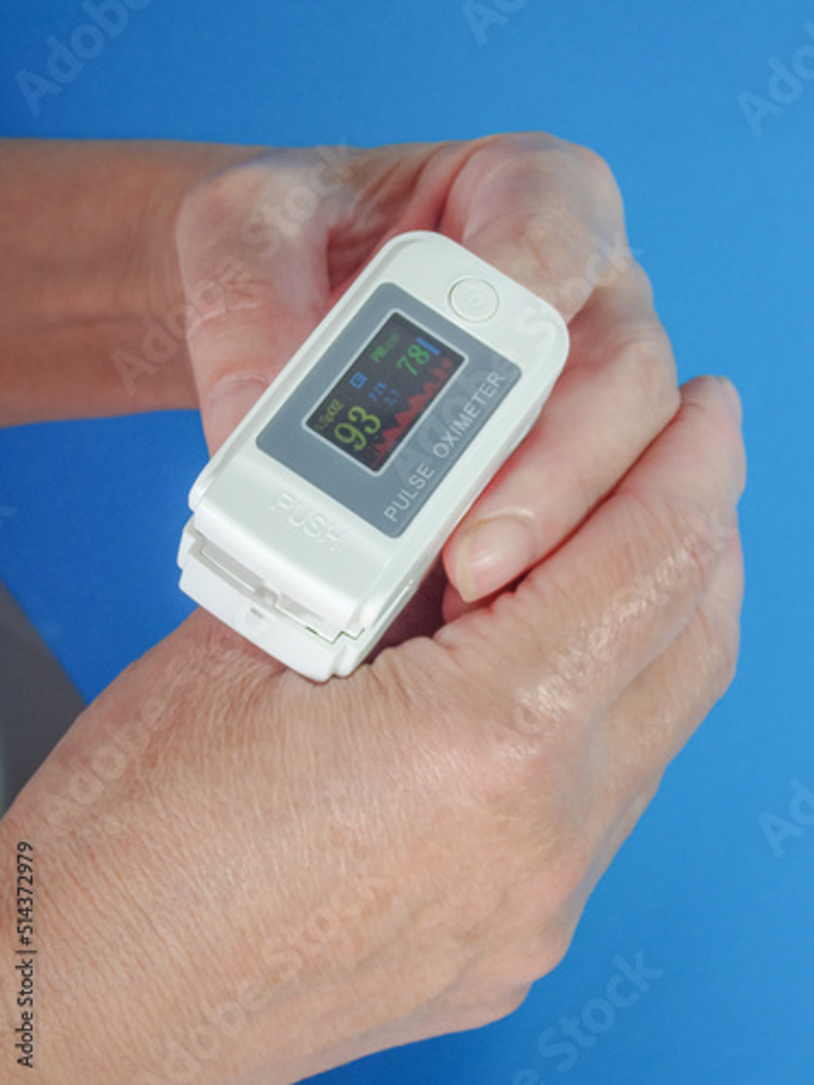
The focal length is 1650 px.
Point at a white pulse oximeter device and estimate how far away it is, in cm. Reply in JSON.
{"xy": [370, 454], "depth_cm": 21.0}
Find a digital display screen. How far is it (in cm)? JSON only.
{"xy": [385, 391], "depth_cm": 21.4}
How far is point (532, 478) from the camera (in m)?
0.223
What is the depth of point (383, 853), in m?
0.207
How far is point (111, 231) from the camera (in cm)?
28.3
